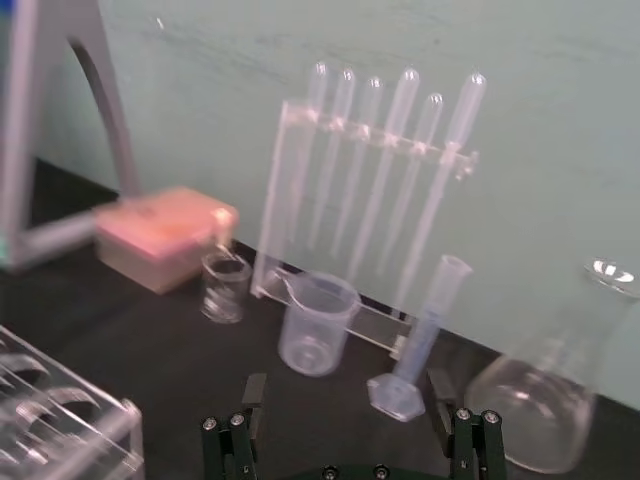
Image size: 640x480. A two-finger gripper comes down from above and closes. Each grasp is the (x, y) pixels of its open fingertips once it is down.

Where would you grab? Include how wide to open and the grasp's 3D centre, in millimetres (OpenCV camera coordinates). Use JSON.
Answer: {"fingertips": [[198, 273], [252, 312]], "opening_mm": 74, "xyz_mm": [-91, 42, 360]}

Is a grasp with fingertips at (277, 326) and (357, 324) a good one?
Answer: Yes

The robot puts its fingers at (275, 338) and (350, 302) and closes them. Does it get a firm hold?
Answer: No

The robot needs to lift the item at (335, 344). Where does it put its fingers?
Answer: [[266, 308], [363, 333]]

